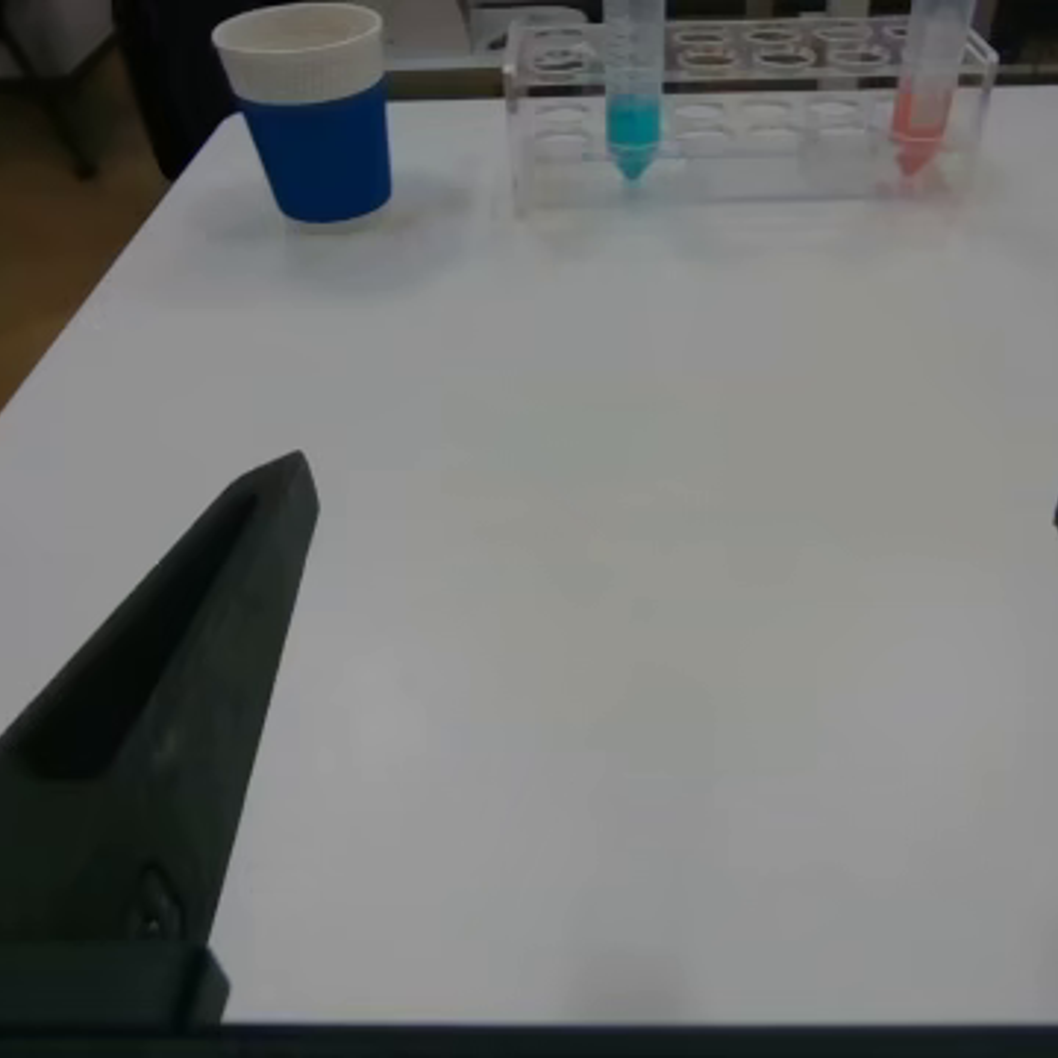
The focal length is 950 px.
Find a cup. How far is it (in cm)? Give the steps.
Pixel: (307, 148)
Edge pixels: (245, 119), (385, 109)
Size in the image = √((385 - 245)² + (119 - 109)²) = 140 px
Actual size ≈ 6.5 cm
Depth = focal length · actual size / size in the image = 950 · 6.5 / 140 = 44.1 cm
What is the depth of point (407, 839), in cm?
24.3
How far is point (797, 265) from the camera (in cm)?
45.2
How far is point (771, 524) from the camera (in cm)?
32.4
